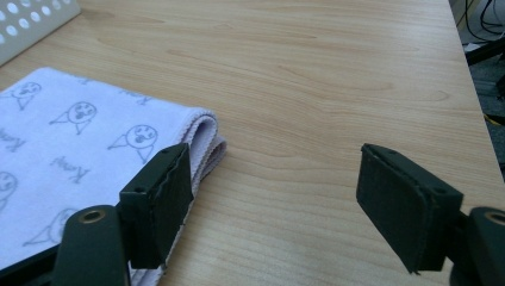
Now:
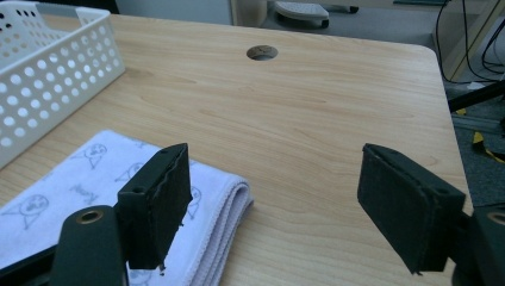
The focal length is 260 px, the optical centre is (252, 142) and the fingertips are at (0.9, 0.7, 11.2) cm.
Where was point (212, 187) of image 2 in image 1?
[170, 124]
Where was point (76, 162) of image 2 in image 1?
[2, 104]
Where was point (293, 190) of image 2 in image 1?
[276, 131]
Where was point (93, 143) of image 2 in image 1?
[25, 82]
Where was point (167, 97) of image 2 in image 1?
[129, 38]
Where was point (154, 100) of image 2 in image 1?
[113, 42]
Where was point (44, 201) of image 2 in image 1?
out of view
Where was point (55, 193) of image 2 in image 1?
out of view
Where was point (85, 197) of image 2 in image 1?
[8, 142]
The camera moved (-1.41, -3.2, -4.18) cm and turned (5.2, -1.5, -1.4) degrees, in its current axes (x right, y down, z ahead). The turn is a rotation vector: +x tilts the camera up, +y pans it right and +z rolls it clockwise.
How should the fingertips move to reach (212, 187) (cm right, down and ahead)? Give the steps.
Match in image 1: (170, 124)
Lens distortion: small
Without the rotation = (170, 124) rotated by (-5.2, 1.5, 1.4) degrees = (178, 146)
Parallax in y = 146 - 187 = -41 px
Pixels from centre = 146 - 142 = 4 px
Depth = (focal length × move down - pixels from centre × move ahead) / parallax = (260 × (-3.2) - 4 × (-4.18)) / (-41) = (-832 - (-16.72)) / (-41) = -815.28 / (-41) = 19.9 cm
Right of the camera = (x - centre x) × depth / focal length = (212 - 252) × 19.9 / 260 = -3.1 cm
Down from the camera = (y - centre y) × depth / focal length = (187 - 142) × 19.9 / 260 = 3.4 cm
Offset = (right, down, depth) - fingertips = (-3.1, 3.4, 19.9) - (0.9, 0.7, 11.2) = (-4.0, 2.7, 8.7) cm
Between the fingers? no
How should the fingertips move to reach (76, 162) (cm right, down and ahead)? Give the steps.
Match in image 1: (2, 104)
Lens distortion: small
Without the rotation = (2, 104) rotated by (-5.2, 1.5, 1.4) degrees = (18, 123)
Parallax in x = 18 - 76 = -58 px
Pixels from centre = 18 - 252 = -234 px
Depth = (focal length × move right - pixels from centre × move ahead) / parallax = (260 × (-1.41) - (-234) × (-4.18)) / (-58) = (-366.6 - 978.12) / (-58) = -1344.72 / (-58) = 23.2 cm
Right of the camera = (x - centre x) × depth / focal length = (76 - 252) × 23.2 / 260 = -15.7 cm
Down from the camera = (y - centre y) × depth / focal length = (162 - 142) × 23.2 / 260 = 1.8 cm
Offset = (right, down, depth) - fingertips = (-15.7, 1.8, 23.2) - (0.9, 0.7, 11.2) = (-16.6, 1.1, 12.0) cm
Between the fingers? no
